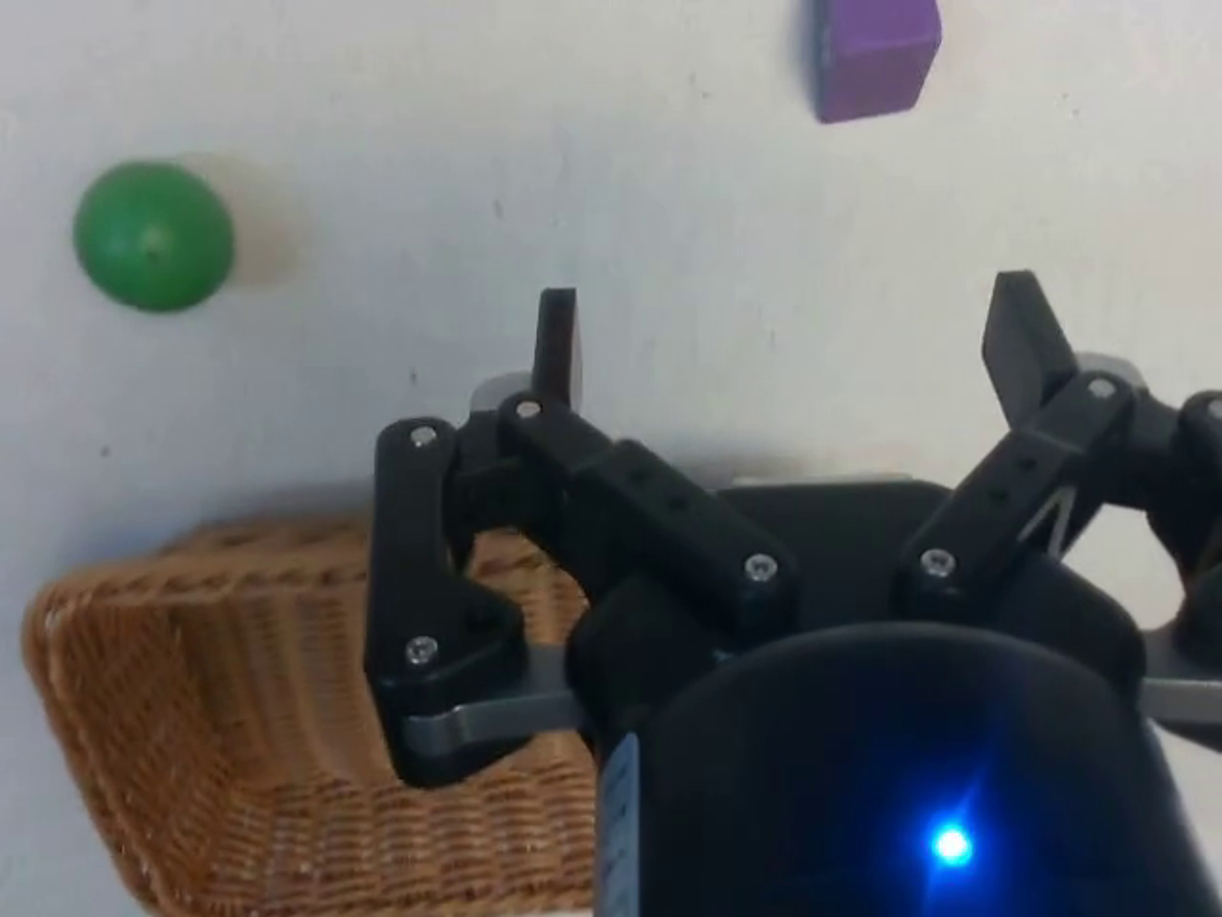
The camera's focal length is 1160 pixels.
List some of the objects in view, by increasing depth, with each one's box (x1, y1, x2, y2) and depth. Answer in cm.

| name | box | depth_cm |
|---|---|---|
| purple block | [817, 0, 941, 122] | 31.5 |
| green ball | [74, 162, 235, 313] | 32.9 |
| brown wicker basket | [23, 520, 594, 917] | 47.3 |

